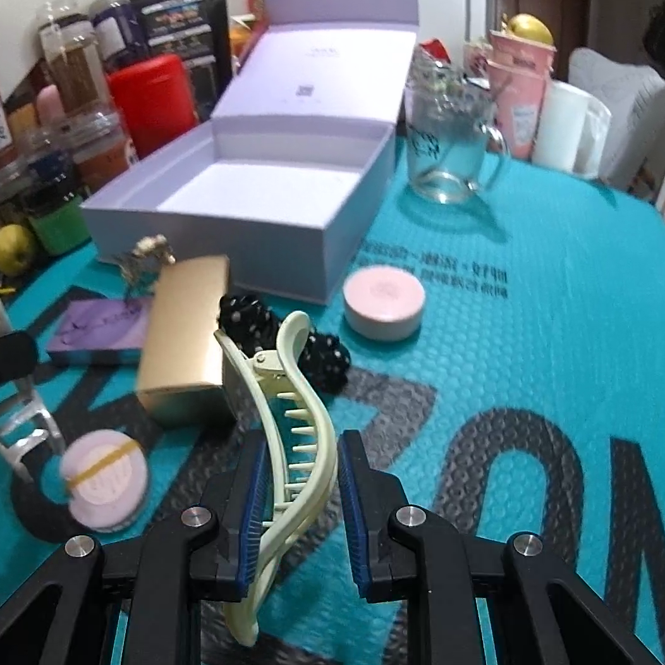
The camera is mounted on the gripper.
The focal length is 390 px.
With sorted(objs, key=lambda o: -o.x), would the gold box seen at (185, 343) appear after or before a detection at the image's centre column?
after

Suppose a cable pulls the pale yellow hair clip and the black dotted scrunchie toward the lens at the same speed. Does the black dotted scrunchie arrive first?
no

